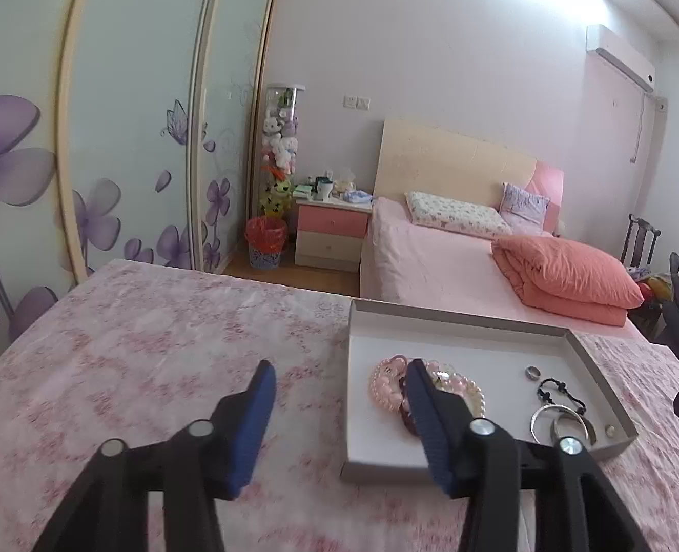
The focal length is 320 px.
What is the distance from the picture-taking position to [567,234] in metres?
2.220

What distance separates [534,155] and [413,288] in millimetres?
1800

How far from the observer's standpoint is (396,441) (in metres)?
0.237

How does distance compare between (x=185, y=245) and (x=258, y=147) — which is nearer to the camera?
(x=185, y=245)

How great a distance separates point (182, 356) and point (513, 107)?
2.514 meters

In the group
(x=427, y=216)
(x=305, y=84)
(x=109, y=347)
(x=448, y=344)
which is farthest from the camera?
(x=305, y=84)

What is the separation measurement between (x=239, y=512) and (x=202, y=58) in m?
1.564

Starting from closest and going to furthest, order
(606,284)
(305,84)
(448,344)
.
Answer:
(448,344), (606,284), (305,84)

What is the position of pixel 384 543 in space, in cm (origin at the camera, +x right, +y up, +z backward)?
(3.1, -18.1, -15.5)

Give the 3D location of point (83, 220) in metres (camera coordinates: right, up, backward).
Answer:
(-0.759, 0.177, -0.697)

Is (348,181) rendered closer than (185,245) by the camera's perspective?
No

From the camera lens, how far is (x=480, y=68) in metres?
1.736

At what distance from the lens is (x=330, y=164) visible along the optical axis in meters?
2.139

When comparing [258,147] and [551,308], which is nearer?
[551,308]

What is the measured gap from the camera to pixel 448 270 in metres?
1.317

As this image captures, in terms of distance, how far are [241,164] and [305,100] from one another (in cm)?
63.2

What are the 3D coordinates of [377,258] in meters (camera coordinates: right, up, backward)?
(0.175, 0.083, -1.450)

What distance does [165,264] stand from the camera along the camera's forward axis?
1.263 metres

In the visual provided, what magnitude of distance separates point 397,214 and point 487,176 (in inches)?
31.85

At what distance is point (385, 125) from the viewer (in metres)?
1.947

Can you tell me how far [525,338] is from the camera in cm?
37.4

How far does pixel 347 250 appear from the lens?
2.037 meters

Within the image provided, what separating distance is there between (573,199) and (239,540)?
2.950 metres
